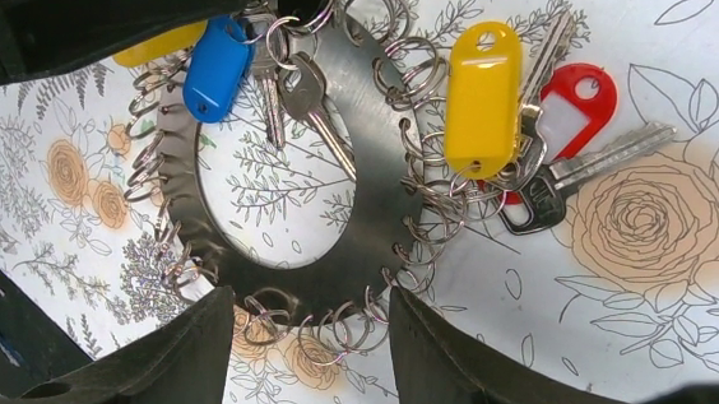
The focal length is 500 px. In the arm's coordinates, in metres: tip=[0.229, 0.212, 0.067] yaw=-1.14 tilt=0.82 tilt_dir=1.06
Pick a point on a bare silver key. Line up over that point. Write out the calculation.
Bare silver key: at (559, 180)
Going straight down, the gripper lands at: (384, 256)
Gap right in the image ≈ 0.058 m
Gap up in the image ≈ 0.033 m
Image right, in the arm's axes = (cos(yaw), sin(yaw)) = (cos(-1.14), sin(-1.14)) = (0.418, -0.909)
Image up, in the arm's axes = (-sin(yaw), cos(yaw)) = (0.909, 0.418)
Move = gap right * image right + gap up * image up = 0.058 * (0.418, -0.909) + 0.033 * (0.909, 0.418) = (0.054, -0.039) m
Goal = tip + move = (0.229, 0.212) + (0.054, -0.039) = (0.283, 0.173) m
Distance to move = sqrt(0.054^2 + (-0.039)^2) = 0.067 m
Already lined up (within 0.02 m)? 0.067 >= 0.02, so no
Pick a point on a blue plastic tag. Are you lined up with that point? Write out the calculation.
Blue plastic tag: at (221, 56)
Going straight down, the gripper lands at: (384, 256)
Gap right in the image ≈ -0.070 m
Gap up in the image ≈ 0.076 m
Image right, in the arm's axes = (cos(yaw), sin(yaw)) = (cos(-1.14), sin(-1.14)) = (0.418, -0.909)
Image up, in the arm's axes = (-sin(yaw), cos(yaw)) = (0.909, 0.418)
Move = gap right * image right + gap up * image up = -0.070 * (0.418, -0.909) + 0.076 * (0.909, 0.418) = (0.040, 0.095) m
Goal = tip + move = (0.229, 0.212) + (0.040, 0.095) = (0.269, 0.307) m
Distance to move = sqrt(0.040^2 + 0.095^2) = 0.103 m
Lined up (within 0.02 m)? 0.103 >= 0.02, so no
